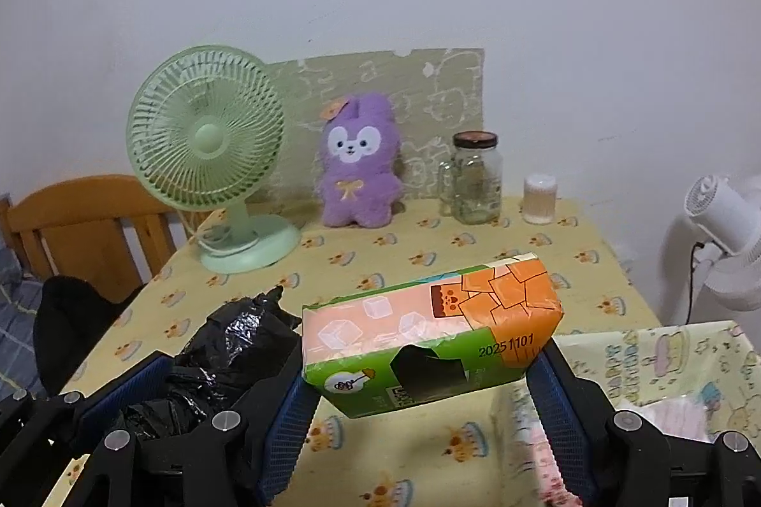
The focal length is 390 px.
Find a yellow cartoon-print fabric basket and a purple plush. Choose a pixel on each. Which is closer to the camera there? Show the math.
Yellow cartoon-print fabric basket: at (710, 362), depth ≈ 25.1 cm
Purple plush: at (360, 187), depth ≈ 61.2 cm
Comparison: 25.1 < 61.2
Closer to the camera: yellow cartoon-print fabric basket
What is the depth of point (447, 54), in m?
0.619
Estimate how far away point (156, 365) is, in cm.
11.3
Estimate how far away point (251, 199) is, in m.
0.736
